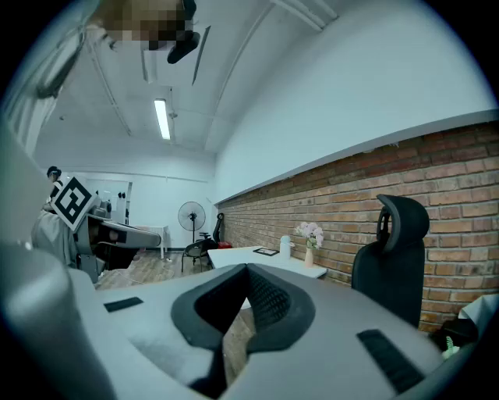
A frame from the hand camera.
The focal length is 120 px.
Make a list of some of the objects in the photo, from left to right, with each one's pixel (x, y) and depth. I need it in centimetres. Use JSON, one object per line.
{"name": "fluorescent ceiling light", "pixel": [162, 110], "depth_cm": 150.9}
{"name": "black standing fan", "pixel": [191, 215], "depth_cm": 309.0}
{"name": "black office chair", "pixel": [199, 249], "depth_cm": 188.8}
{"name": "white bottle", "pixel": [286, 244], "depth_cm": 86.0}
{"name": "flower vase", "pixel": [309, 257], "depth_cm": 68.1}
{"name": "pink flower bouquet", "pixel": [313, 233], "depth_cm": 62.2}

